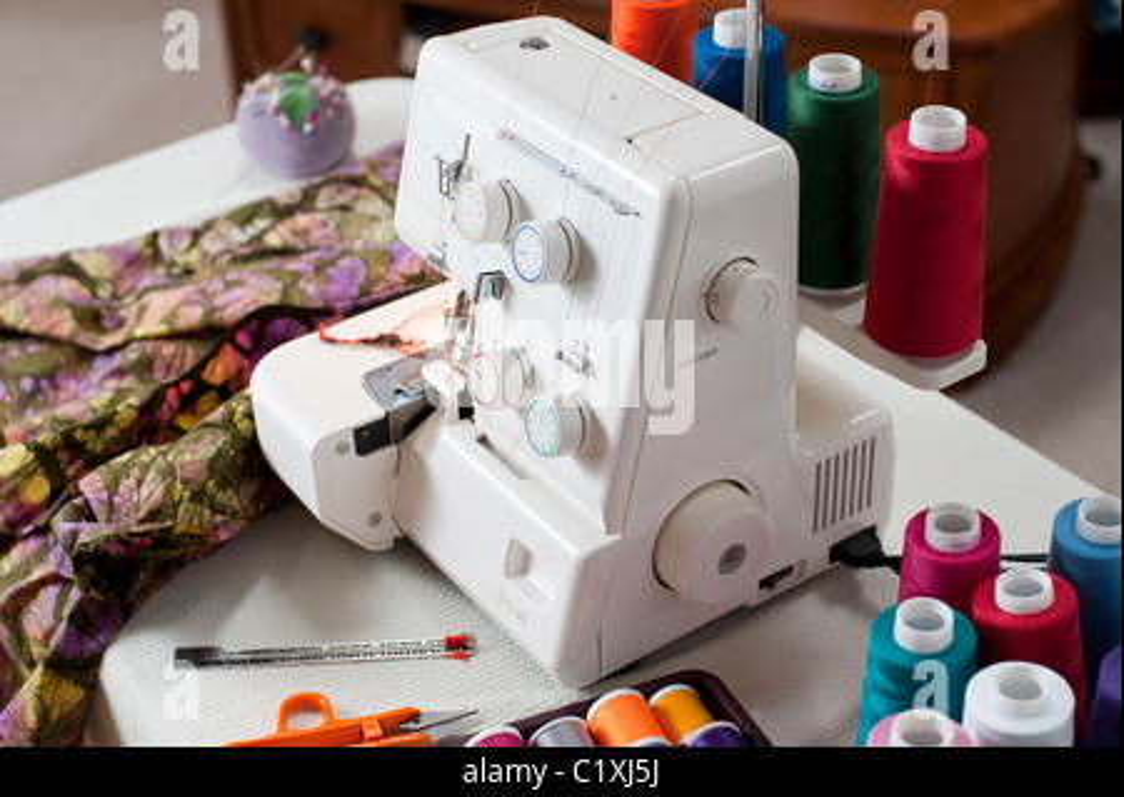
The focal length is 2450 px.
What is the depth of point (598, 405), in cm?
122.3
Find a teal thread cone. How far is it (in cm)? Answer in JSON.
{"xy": [835, 178], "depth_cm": 125.2}
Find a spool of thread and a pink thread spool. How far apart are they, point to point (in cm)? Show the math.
Spool of thread: at (930, 238), depth: about 118.8 cm
Pink thread spool: at (947, 555), depth: about 114.6 cm
Difference across the image: about 15.1 cm
Depth difference = 118.8 - 114.6 = 4.2 cm
Straight-line distance = sqrt(difference across the image^2 + depth difference^2) = sqrt(15.1^2 + 4.2^2) = 15.7 cm
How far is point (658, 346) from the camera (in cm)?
119.4
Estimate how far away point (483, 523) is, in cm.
130.4
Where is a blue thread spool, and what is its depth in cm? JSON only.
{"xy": [917, 663], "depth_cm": 109.2}
